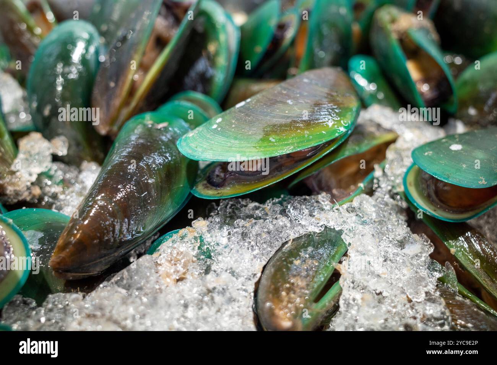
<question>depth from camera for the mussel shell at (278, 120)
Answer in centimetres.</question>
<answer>about 21.0 centimetres</answer>
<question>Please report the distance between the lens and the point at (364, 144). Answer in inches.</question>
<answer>about 8.9 inches</answer>
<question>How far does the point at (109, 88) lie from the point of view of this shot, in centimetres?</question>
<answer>about 24.5 centimetres</answer>
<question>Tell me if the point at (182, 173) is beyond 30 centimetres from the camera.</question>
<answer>nope</answer>
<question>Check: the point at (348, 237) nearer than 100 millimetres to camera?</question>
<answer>nope</answer>
